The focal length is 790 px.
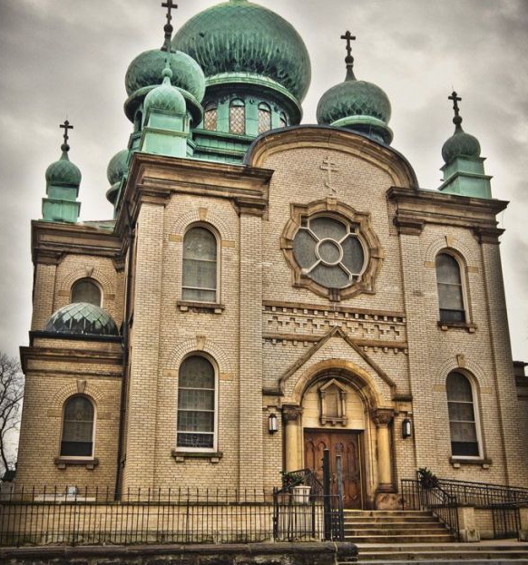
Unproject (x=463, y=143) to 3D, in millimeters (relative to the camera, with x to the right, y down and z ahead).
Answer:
(6374, -4445, 25303)

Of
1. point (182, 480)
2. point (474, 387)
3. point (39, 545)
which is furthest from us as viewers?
point (474, 387)

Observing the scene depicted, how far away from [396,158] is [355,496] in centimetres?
1001

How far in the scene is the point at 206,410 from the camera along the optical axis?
19.8 m

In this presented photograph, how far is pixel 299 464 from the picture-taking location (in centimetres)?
1979

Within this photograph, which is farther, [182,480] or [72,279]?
[72,279]

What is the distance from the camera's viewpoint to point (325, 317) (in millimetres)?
21402

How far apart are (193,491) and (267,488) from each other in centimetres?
184

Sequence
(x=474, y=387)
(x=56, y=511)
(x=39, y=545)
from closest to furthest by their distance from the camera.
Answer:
(x=39, y=545)
(x=56, y=511)
(x=474, y=387)

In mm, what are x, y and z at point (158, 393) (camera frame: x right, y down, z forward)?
(-2582, 2701, 19329)

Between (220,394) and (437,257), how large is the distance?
821 centimetres

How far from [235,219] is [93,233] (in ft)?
22.7

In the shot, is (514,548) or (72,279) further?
(72,279)

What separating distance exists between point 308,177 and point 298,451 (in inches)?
309

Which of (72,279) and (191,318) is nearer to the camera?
(191,318)

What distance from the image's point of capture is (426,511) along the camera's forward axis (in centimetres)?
1963

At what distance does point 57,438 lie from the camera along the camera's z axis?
2040 cm

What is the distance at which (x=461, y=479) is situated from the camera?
21.2 m

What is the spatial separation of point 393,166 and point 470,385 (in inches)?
270

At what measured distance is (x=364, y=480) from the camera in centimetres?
2067

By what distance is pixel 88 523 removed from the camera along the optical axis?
16.0 m

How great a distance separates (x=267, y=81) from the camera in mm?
29084

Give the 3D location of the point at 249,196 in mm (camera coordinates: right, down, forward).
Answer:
(-410, -2363, 21602)
